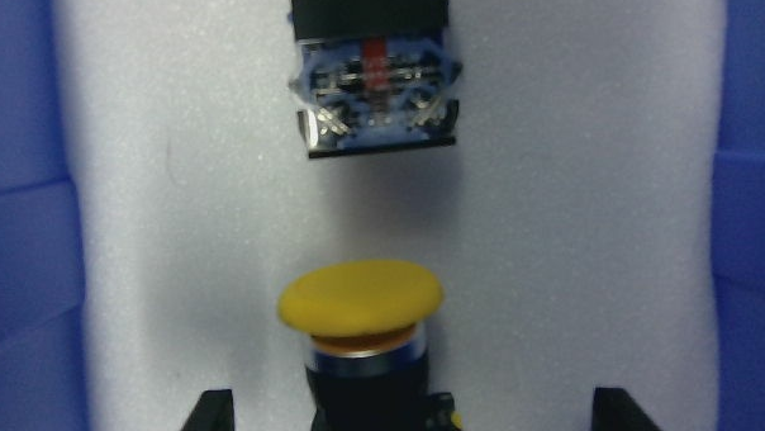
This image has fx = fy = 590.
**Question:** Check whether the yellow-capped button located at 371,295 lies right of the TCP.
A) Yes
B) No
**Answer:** B) No

